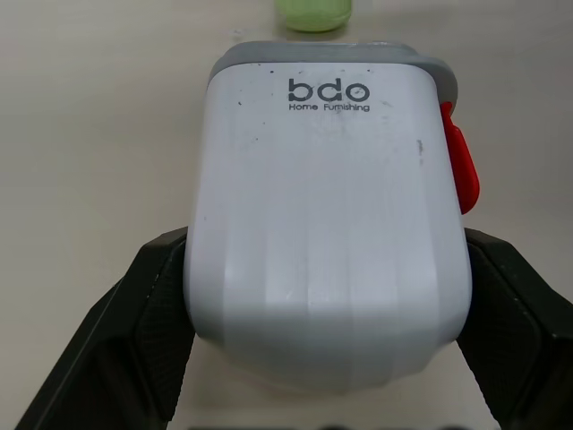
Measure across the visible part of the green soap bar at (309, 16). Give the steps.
Actual size ≈ 3.8 cm
Opposite edges: (283, 16), (349, 16)
Apparent size = 349 − 283 = 66 px
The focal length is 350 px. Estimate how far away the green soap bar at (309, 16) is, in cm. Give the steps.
Depth = focal length × actual size / apparent size = 350 × 3.8 / 66 = 20.2 cm
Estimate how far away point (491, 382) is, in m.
0.07
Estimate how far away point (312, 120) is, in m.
0.08
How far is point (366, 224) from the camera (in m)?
0.07
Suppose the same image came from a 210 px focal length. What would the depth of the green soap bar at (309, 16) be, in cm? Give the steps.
Depth = focal length × actual size / apparent size = 210 × 3.8 / 66 = 12.1 cm
